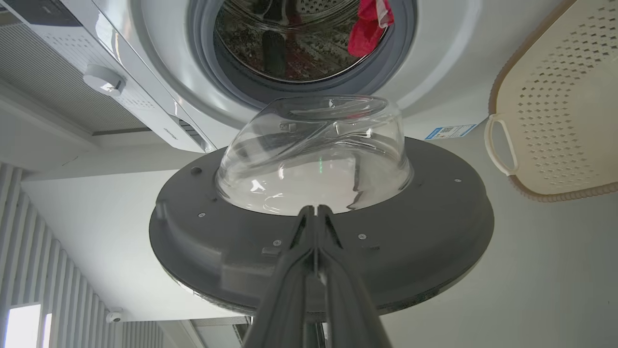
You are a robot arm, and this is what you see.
The photo places the surface at 80,12 at a depth of 260 mm.
The distance between the camera and the surface at 512,20 comes out to 299 mm.
Straight-line distance, the surface at 512,20 to the surface at 460,23: 66 mm.
The distance from the surface at 176,71 to the surface at 498,27 is 470 mm.
The surface at 536,17 and the surface at 116,15 sit about 528 mm from each other.
The surface at 176,71 has a depth from the camera of 370 mm.
The z-distance from the camera to the surface at 460,23 is 315 mm.
Checking the surface at 116,15 against the surface at 498,27, the one with less depth is the surface at 116,15.
